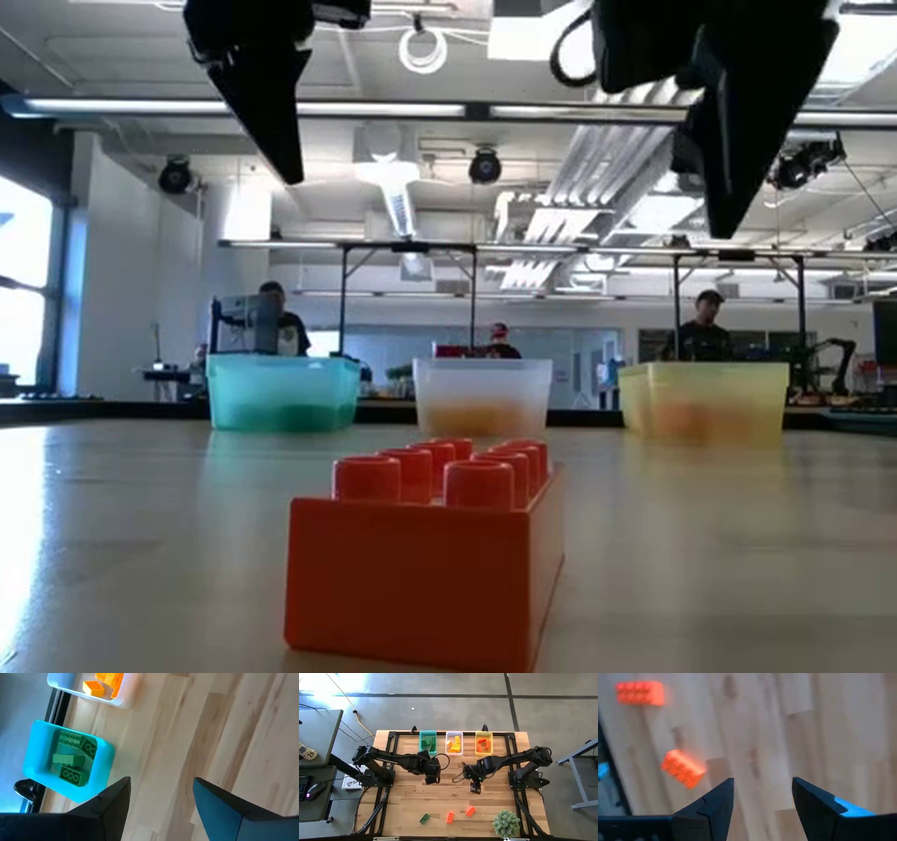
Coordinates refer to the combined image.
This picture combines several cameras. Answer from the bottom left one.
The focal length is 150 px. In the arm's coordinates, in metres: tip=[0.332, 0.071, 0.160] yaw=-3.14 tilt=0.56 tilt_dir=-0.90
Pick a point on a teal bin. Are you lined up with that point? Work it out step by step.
Teal bin: pixel (70, 761)
Going straight down, the gripper lands at: (191, 776)
Error right in the picture ~ -0.258 m
Error up in the picture ~ 0.029 m
Picture right, in the arm's axes = (cos(yaw), sin(yaw)) = (cos(-3.14), sin(-3.14)) = (-1.000, -0.002)
Picture up, in the arm's axes = (-sin(yaw), cos(yaw)) = (0.002, -1.000)
Move = error right * picture right + error up * picture up = -0.258 * (-1.000, -0.002) + 0.029 * (0.002, -1.000) = (0.258, -0.028) m
Goal = tip + move = (0.332, 0.071) + (0.258, -0.028) = (0.590, 0.043) m
Length of the move = sqrt(0.258**2 + (-0.028)**2) = 0.260 m
Lined up (within 0.02 m)? 0.260 >= 0.02, so no
